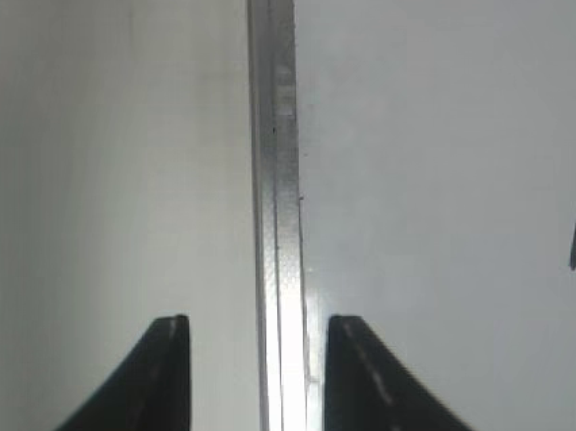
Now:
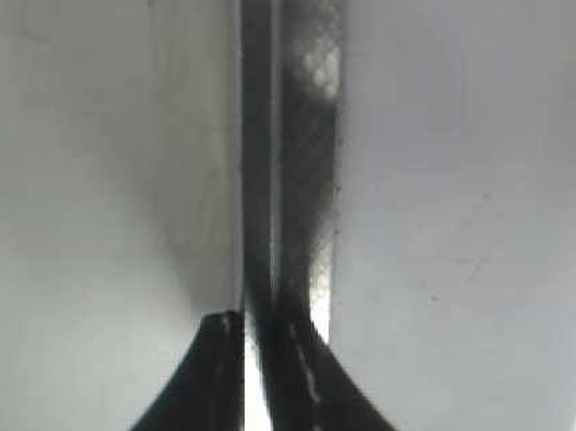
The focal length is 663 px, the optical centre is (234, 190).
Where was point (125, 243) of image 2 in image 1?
[208, 66]
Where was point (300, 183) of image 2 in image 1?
[280, 28]
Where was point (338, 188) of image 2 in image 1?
[295, 31]
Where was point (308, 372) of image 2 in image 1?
on the gripper
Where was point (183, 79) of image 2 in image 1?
out of view
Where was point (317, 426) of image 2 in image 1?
on the gripper
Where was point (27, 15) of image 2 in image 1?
out of view
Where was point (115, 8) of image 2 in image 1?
out of view
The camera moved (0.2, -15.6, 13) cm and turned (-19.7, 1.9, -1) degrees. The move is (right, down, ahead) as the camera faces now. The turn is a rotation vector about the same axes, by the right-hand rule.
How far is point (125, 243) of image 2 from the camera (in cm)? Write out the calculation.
In image 1: (208, 66)
Lens distortion: small
Without the rotation = (208, 66) rotated by (19.7, -1.9, 1) degrees = (185, -199)
Disparity in y = -199 - 243 = -442 px
Pixels from centre = -199 - 190 = -389 px
Depth = (focal length × move down - pixels from centre × move ahead) / disparity = (663 × (-15.6) - (-389) × 13) / (-442) = (-10342.8 - (-5057)) / (-442) = -5285.8 / (-442) = 12.0 cm
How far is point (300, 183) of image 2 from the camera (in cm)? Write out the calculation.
In image 1: (280, 28)
Lens distortion: small
Without the rotation = (280, 28) rotated by (19.7, -1.9, 1) degrees = (269, -246)
Disparity in y = -246 - 183 = -429 px
Pixels from centre = -246 - 190 = -436 px
Depth = (focal length × move down - pixels from centre × move ahead) / disparity = (663 × (-15.6) - (-436) × 13) / (-429) = (-10342.8 - (-5668)) / (-429) = -4674.8 / (-429) = 10.9 cm
